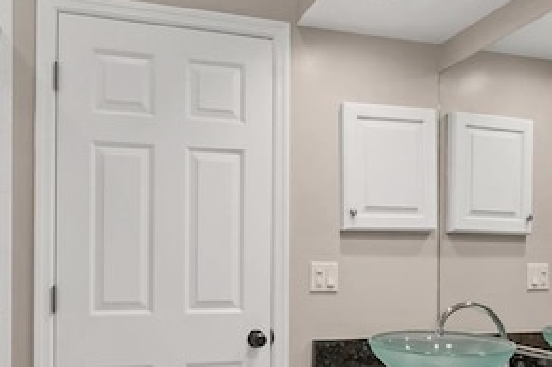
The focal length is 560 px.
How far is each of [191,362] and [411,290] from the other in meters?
0.94

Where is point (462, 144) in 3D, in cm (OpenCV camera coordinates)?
(73, -14, 228)

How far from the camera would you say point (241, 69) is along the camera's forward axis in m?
2.20

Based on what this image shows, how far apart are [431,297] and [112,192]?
134cm

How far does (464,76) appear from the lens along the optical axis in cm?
231

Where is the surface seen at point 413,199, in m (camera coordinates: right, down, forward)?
(0.56, 0.08, 2.31)

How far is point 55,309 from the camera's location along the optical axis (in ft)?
6.12

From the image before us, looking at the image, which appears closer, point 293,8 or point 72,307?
point 72,307

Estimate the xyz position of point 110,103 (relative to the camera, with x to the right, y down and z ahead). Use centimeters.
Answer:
(-59, -28, 202)

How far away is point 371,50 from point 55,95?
125cm

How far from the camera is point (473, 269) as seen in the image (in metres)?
2.17

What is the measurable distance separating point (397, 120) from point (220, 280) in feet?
3.21

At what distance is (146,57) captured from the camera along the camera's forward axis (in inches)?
82.0

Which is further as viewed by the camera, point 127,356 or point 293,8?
point 293,8

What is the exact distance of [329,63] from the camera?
91.2 inches

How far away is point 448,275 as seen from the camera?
2.26 m

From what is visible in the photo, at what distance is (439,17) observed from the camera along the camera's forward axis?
7.34ft

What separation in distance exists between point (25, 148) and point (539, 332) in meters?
1.85

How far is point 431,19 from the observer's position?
7.39 ft

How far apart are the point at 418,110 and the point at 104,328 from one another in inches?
59.7

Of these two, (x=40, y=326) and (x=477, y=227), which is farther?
(x=477, y=227)
